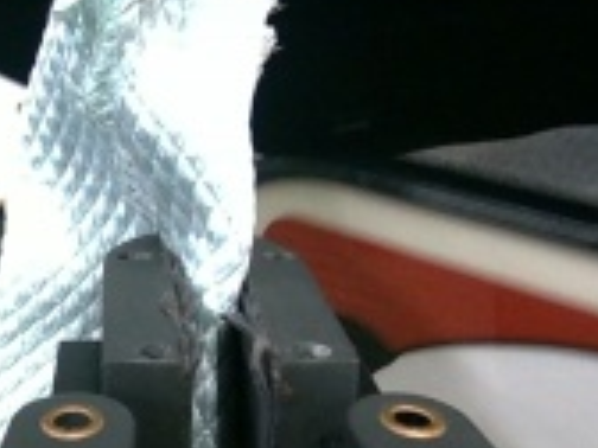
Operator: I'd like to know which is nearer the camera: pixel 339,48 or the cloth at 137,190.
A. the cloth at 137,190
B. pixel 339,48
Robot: A
